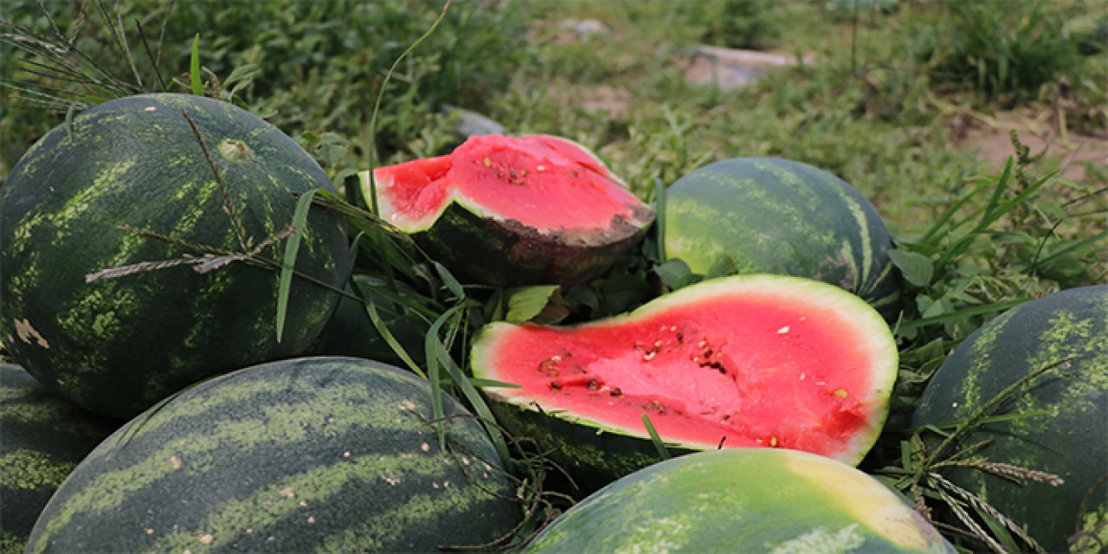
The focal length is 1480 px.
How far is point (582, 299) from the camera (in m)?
1.186
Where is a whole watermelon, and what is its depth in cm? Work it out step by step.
Position in the image: (782, 226)
Opposite edges: (666, 195), (898, 273)
Apparent span = √((898 - 666)² + (273 - 195)²) = 245 px
Physical span ≈ 20.6 cm
Distance = focal length · physical span / apparent span = 1480 · 20.6 / 245 = 124.4 cm
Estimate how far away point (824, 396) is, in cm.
105.2
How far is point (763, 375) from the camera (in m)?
1.089
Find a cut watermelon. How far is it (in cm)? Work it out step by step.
Position in the image: (701, 375)
Opposite edges: (486, 388), (894, 361)
Apparent span = √((894 - 486)² + (388 - 361)²) = 409 px
Physical span ≈ 30.0 cm
Distance = focal length · physical span / apparent span = 1480 · 30.0 / 409 = 108.6 cm
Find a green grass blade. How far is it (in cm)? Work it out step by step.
Position in the image: (292, 258)
Opposite edges: (277, 341), (305, 192)
Apparent span = √((305 - 277)² + (341 - 192)²) = 152 px
Physical span ≈ 9.6 cm
Distance = focal length · physical span / apparent span = 1480 · 9.6 / 152 = 93.5 cm
